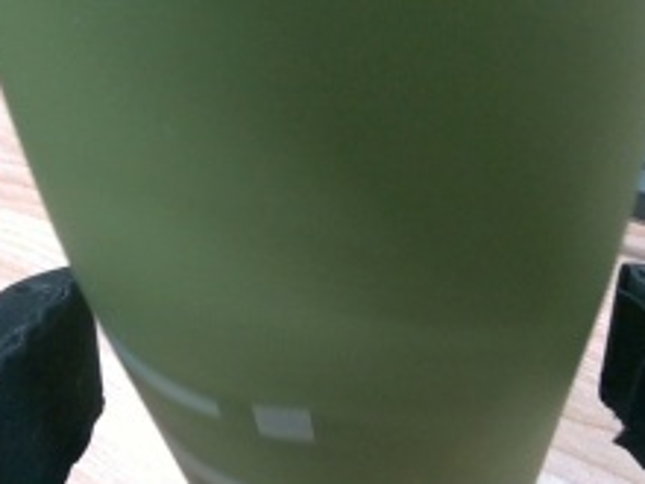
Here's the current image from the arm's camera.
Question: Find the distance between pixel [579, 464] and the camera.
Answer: 18.8 centimeters.

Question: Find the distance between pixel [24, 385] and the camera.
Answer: 7.2 centimeters.

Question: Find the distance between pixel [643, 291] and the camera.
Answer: 8.7 centimeters.

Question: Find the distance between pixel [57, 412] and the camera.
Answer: 7.9 centimeters.

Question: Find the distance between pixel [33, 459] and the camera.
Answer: 7.4 centimeters.

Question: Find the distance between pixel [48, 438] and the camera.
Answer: 7.7 centimeters.

